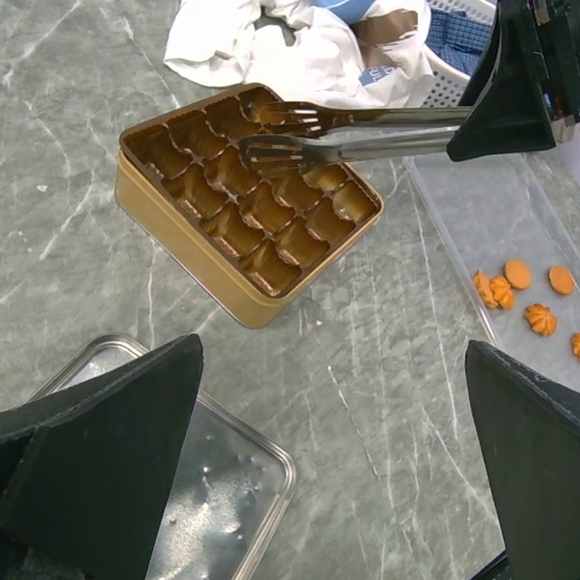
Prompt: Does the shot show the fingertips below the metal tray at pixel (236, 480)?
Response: No.

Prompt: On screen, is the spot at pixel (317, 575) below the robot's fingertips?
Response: Yes.

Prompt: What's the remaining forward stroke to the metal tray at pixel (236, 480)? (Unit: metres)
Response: Looks like 0.033m.

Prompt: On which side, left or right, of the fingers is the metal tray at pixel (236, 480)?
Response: Left for the metal tray at pixel (236, 480).

